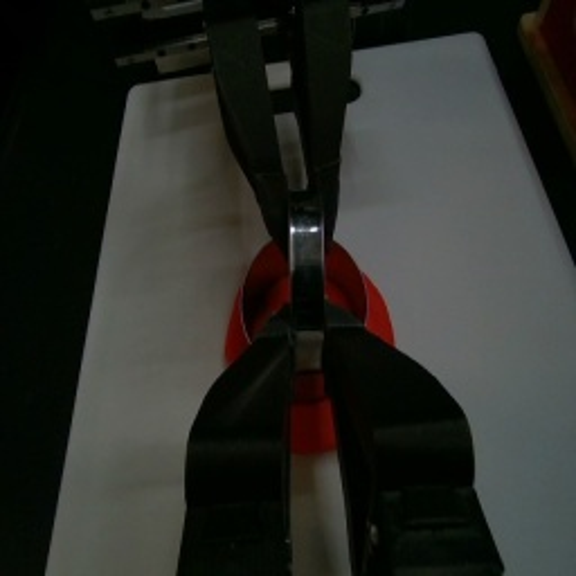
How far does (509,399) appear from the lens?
17.7cm

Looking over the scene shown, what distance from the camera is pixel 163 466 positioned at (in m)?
0.179

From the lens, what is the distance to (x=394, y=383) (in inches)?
3.40

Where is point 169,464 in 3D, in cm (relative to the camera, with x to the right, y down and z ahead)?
(-6.1, 6.8, 17.9)

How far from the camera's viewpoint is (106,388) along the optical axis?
19.6 cm

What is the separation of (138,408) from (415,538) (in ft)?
0.540

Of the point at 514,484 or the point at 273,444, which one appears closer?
the point at 273,444

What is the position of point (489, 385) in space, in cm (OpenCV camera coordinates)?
(10.2, 3.8, 18.0)

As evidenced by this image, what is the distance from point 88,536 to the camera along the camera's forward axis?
0.169 metres

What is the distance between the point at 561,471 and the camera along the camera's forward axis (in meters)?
0.165

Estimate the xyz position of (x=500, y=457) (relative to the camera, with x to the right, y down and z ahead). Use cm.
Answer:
(10.2, 6.2, 16.9)

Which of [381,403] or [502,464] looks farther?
[502,464]

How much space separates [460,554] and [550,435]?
0.145m

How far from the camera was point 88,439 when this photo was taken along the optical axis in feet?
0.611

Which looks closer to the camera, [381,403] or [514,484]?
[381,403]

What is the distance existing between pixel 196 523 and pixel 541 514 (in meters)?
0.167

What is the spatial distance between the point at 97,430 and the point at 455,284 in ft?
0.676

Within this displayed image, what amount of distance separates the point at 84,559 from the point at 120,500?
0.92 inches

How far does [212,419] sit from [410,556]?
44mm

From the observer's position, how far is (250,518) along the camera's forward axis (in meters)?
0.069

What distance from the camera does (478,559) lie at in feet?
0.204
